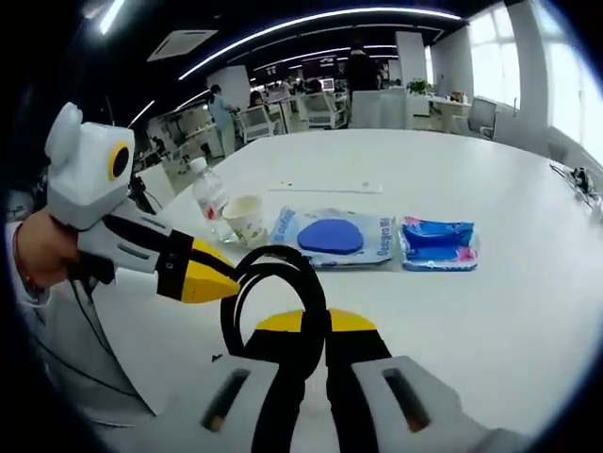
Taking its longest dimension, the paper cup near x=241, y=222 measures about 89 mm.
